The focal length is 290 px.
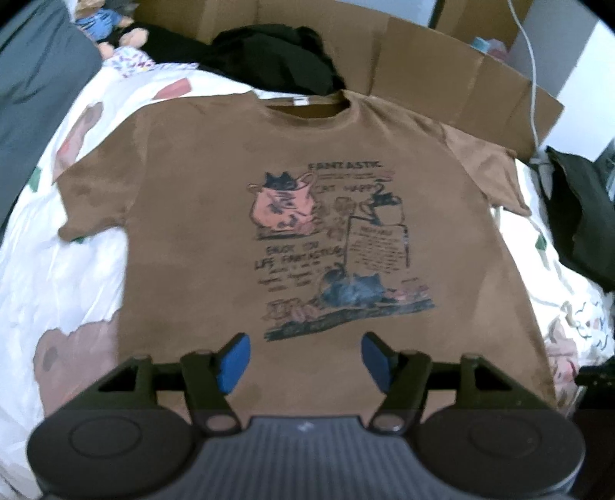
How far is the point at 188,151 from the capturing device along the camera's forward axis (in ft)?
1.204

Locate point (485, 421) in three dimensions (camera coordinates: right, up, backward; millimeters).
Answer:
(44, -38, -52)

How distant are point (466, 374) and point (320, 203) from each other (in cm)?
32.0

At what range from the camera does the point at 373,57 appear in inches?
19.16

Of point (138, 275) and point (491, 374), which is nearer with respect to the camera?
point (491, 374)

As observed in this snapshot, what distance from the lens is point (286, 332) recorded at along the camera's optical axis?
0.936ft

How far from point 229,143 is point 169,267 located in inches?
8.57

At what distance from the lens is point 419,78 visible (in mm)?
489

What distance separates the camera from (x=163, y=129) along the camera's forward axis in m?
0.361

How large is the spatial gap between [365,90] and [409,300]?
523 millimetres

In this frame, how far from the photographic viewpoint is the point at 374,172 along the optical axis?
15.96 inches

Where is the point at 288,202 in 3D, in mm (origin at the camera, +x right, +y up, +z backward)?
(-23, 87, -361)

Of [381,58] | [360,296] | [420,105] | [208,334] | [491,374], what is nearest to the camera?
[491,374]

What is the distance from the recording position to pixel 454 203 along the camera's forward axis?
39.7 centimetres

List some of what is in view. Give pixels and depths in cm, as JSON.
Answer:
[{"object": "cardboard box", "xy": [442, 84], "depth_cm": 47.7}, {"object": "brown printed cotton T-shirt", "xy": [199, 215], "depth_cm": 32.9}]

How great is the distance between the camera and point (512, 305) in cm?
32.9

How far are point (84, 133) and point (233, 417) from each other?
0.539m

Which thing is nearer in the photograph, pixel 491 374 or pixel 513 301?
pixel 491 374
